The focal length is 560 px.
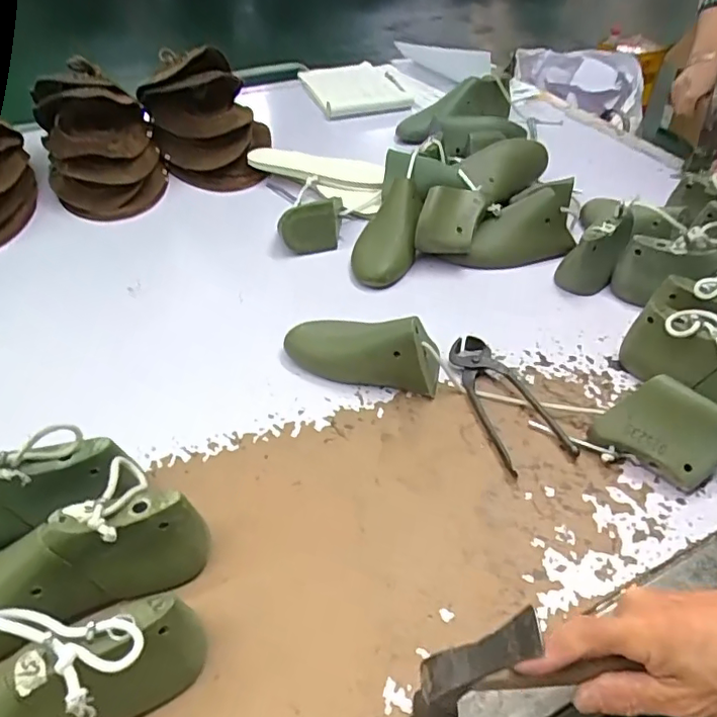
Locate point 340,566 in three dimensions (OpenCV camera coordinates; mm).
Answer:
(-14, 167, 453)

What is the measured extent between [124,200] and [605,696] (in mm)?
848

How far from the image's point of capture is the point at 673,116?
1.44 meters

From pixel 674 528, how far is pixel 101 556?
17.81 inches

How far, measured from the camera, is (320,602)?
0.43 metres

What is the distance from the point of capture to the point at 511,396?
577 millimetres

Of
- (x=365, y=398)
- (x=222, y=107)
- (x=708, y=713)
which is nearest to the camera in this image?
(x=708, y=713)

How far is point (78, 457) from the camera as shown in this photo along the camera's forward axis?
0.44m

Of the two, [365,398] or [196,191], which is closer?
[365,398]

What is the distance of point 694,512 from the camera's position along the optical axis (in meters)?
0.48

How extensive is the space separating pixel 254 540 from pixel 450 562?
16.3 centimetres

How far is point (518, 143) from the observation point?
81.0cm

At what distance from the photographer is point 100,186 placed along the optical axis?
84.9 centimetres

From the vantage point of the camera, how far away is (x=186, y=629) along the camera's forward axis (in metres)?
0.37

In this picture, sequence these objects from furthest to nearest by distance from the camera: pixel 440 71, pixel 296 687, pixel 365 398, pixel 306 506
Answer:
pixel 440 71, pixel 365 398, pixel 306 506, pixel 296 687

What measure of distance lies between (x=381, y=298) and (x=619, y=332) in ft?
0.91

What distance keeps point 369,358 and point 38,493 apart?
1.013ft

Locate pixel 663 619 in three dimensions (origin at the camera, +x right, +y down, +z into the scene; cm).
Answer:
(16.9, 14.5, 30.9)

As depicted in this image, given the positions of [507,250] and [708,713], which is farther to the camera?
[507,250]

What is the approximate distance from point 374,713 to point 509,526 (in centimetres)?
17.9

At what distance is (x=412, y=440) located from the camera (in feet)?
1.76

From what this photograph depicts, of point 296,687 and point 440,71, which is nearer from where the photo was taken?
point 296,687

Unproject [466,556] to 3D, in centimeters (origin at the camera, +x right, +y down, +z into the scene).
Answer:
(8.8, 16.1, 45.5)
